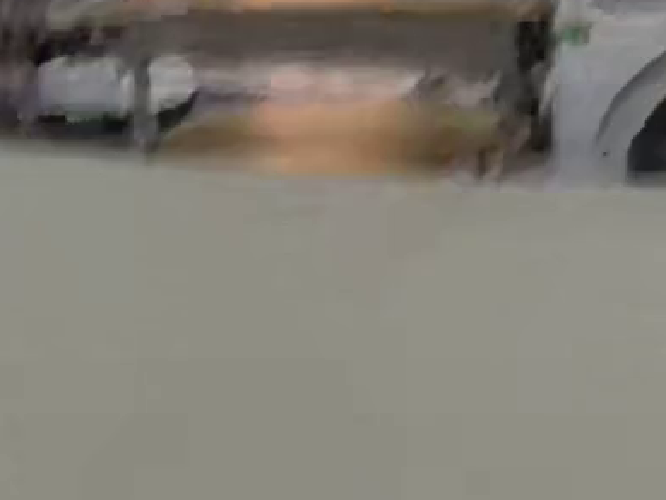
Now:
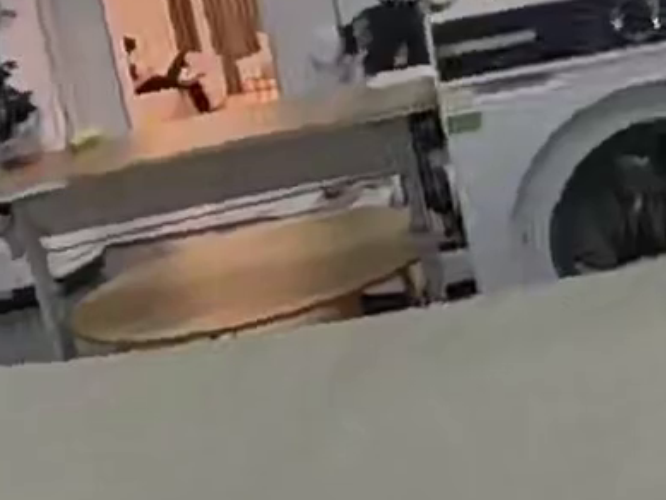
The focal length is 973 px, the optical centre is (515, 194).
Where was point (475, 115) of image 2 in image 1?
[584, 28]
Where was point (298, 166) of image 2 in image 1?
[404, 47]
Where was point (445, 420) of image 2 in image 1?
[510, 266]
